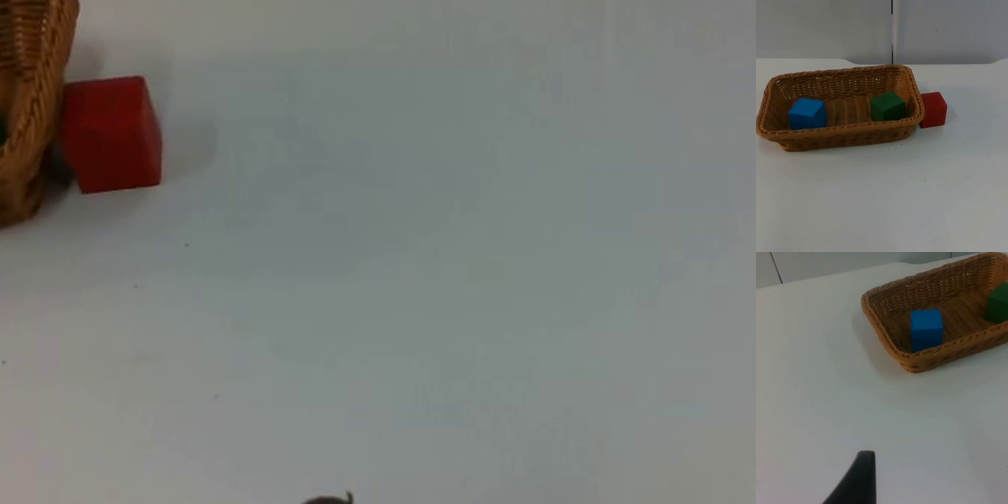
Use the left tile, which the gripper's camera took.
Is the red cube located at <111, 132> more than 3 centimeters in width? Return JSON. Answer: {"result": true}
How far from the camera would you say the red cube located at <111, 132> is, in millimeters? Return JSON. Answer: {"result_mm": 541}
